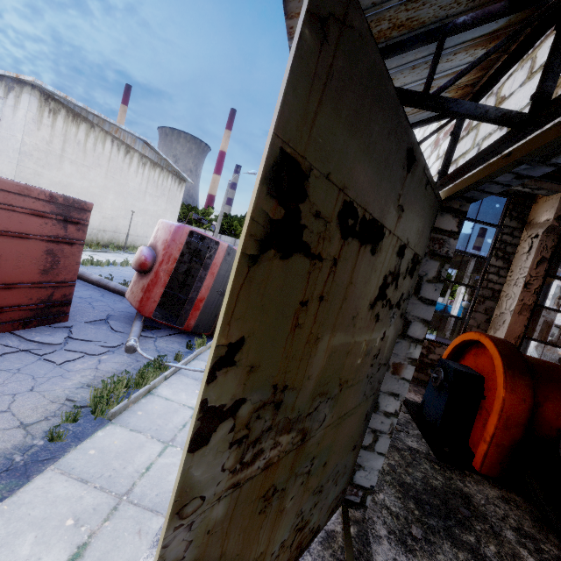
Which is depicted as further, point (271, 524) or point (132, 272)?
point (132, 272)

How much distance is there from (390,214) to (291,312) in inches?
47.0

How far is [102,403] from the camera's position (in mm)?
4340

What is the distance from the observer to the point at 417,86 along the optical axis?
252cm

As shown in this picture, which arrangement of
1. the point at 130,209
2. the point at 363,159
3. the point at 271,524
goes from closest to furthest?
the point at 363,159 → the point at 271,524 → the point at 130,209

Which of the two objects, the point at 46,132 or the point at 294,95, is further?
the point at 46,132

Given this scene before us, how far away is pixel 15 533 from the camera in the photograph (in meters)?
2.63

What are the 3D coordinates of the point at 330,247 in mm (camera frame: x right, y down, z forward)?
(274, -179, 1527)

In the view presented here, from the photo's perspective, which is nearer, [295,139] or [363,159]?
[295,139]

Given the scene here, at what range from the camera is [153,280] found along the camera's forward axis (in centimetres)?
783

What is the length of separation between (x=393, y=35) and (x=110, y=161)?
23183mm

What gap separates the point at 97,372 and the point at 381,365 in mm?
5356

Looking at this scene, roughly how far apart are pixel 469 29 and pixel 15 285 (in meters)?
7.95

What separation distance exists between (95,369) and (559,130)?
7.11 metres

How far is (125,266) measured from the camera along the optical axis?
1659 centimetres

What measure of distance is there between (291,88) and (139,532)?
413cm

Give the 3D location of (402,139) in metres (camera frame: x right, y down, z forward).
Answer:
(0.81, -0.94, 1.87)

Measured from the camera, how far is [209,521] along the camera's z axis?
1.36 meters

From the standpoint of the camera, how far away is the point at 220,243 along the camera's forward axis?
835 centimetres

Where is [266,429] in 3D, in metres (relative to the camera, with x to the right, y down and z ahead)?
(-0.08, 0.82, 1.53)

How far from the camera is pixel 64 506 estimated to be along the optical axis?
117 inches

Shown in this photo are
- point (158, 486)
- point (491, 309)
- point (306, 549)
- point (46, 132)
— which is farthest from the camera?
point (46, 132)

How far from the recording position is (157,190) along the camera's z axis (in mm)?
25875
